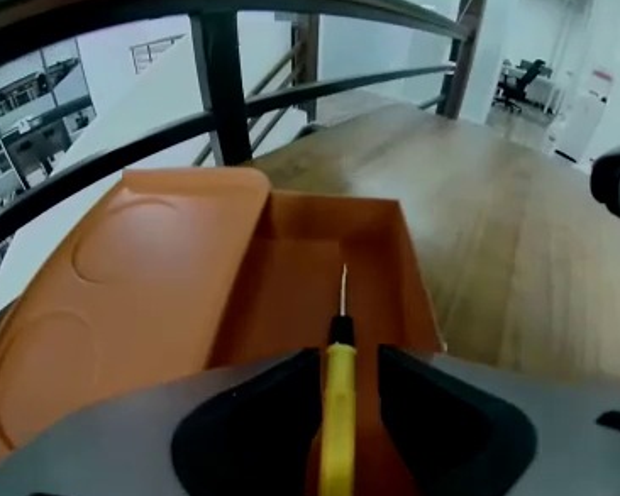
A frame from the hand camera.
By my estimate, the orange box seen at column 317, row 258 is 21.3 centimeters from the camera.
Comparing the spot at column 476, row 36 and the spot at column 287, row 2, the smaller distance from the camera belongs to the spot at column 287, row 2.
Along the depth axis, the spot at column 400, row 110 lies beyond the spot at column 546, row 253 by 29.3 centimeters.
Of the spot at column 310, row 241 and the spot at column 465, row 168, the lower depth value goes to the spot at column 310, row 241.
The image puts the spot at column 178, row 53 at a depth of 122.5 centimeters.
